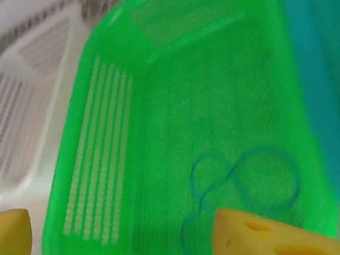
how far r the fingers from the teal basket at [327, 104] -> approximately 17.5 cm
